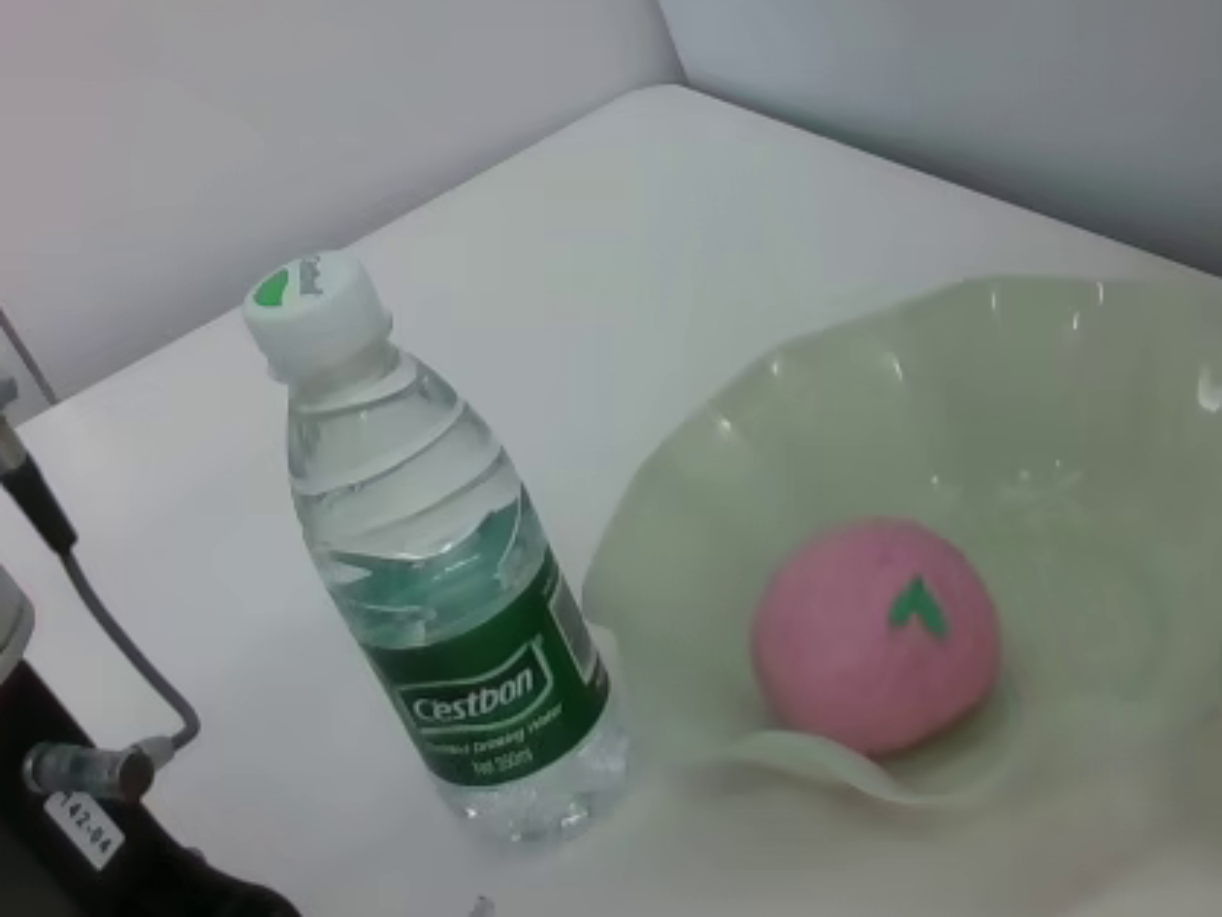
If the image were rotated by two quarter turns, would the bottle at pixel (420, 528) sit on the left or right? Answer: Right.
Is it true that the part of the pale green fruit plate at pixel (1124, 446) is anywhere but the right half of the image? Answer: No.
